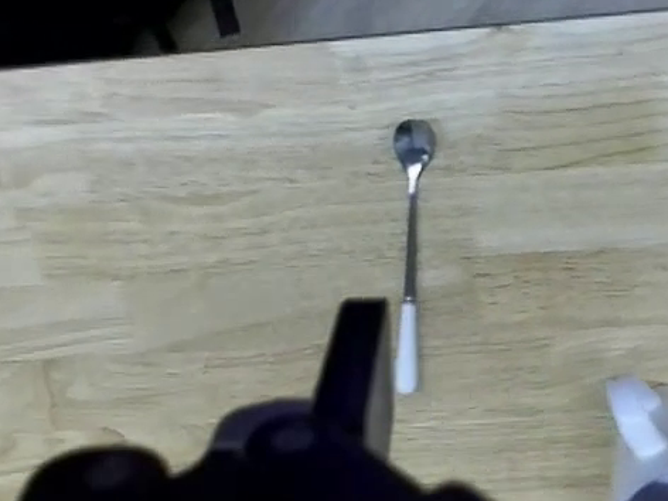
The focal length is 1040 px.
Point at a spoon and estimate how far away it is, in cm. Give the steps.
Pixel: (415, 142)
Endpoints: (414, 119), (414, 391)
Size in the image = 391 - 119 = 272 px
Actual size: about 17.4 cm
Depth = focal length * actual size / size in the image = 1040 * 17.4 / 272 = 66.5 cm
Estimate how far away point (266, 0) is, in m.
1.308
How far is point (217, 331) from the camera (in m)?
0.670
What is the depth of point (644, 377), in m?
0.648
